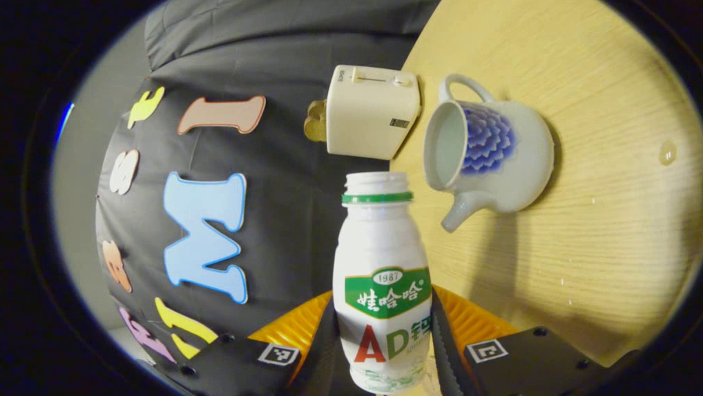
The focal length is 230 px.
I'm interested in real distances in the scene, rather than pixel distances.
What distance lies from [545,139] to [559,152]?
20 millimetres

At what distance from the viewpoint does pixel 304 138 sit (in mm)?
594

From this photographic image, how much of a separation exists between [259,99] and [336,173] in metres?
0.393

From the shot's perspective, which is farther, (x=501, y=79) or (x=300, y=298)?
(x=300, y=298)

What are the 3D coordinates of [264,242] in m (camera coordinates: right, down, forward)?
(-0.228, 0.129, 0.534)

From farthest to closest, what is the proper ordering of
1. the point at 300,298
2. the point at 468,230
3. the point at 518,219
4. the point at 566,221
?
the point at 300,298, the point at 468,230, the point at 518,219, the point at 566,221

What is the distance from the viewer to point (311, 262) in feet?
1.761

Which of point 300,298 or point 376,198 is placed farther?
point 300,298

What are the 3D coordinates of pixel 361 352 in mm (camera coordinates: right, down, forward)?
(2, 100, 96)

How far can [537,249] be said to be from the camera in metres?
0.099

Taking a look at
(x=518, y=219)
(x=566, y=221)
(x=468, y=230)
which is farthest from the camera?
(x=468, y=230)

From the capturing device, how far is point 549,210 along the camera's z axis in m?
0.093

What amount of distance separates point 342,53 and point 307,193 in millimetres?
457

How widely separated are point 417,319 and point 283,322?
0.071m

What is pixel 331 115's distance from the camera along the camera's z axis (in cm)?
36.1

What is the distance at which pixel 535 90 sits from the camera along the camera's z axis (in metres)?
0.092

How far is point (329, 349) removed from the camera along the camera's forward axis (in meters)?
0.083

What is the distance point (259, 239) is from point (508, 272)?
1.796 ft

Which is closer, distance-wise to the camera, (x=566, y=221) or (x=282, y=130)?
(x=566, y=221)

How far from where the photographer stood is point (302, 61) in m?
0.631

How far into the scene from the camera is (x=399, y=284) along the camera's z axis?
0.095 m

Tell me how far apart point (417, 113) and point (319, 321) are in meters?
0.362

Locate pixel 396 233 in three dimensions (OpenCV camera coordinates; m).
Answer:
(0.022, 0.020, 0.104)
